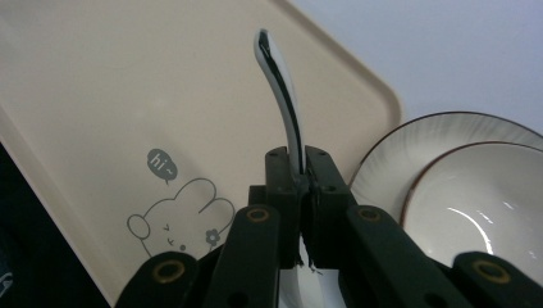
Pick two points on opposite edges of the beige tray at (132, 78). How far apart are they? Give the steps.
Physical size ≈ 27.5 cm
Edge pixels: (23, 171), (309, 21)
Size in pixels = sqrt((309 - 23)^2 + (171 - 21)^2) = 323 px
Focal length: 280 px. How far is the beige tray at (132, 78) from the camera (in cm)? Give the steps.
Distance = focal length * physical size / size in pixels = 280 * 27.5 / 323 = 23.8 cm
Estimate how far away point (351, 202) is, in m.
0.08
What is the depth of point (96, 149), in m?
0.23
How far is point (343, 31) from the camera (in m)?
0.26
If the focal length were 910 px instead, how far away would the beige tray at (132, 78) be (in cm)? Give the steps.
Distance = focal length * physical size / size in pixels = 910 * 27.5 / 323 = 77.5 cm
